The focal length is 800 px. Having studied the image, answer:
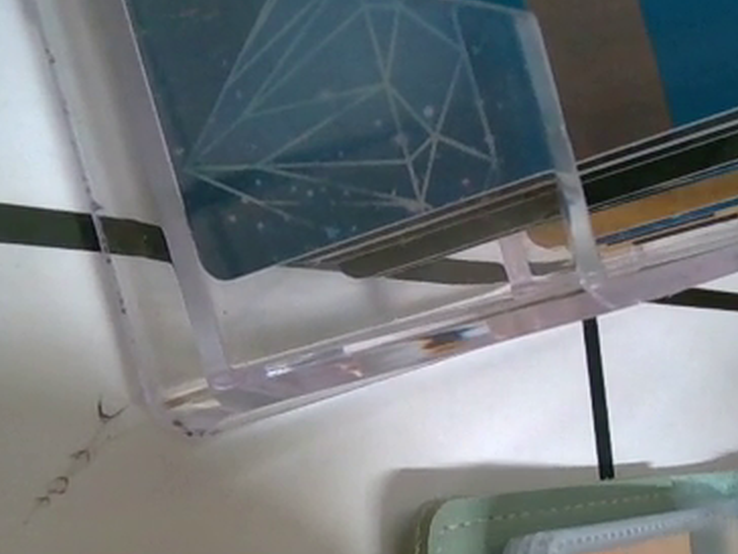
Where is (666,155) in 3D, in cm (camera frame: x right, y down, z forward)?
(2.8, -1.1, 7.5)

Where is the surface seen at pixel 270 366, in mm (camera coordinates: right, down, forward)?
(-11, 11, 95)

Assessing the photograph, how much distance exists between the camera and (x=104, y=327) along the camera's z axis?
84 mm

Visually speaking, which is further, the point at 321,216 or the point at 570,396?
the point at 570,396

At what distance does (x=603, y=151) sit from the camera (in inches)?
2.58

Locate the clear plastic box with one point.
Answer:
[248, 348]

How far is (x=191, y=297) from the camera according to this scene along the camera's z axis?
0.297 ft

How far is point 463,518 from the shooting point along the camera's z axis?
0.103 meters

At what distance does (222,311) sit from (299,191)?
0.022 metres

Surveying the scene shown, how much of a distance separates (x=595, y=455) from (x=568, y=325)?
0.021 meters

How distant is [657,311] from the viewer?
0.144 meters

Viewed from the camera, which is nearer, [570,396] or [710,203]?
[710,203]

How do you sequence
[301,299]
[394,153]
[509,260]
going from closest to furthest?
[394,153], [301,299], [509,260]

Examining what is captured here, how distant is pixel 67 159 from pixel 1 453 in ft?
0.100

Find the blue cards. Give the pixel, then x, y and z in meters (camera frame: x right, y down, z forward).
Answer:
(390, 53), at (0.002, -0.019, 0.072)

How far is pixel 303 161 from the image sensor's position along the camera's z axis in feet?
0.250

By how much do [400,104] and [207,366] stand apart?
0.037 meters

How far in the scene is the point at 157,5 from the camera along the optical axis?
8.2 centimetres

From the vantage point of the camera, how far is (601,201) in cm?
8.2
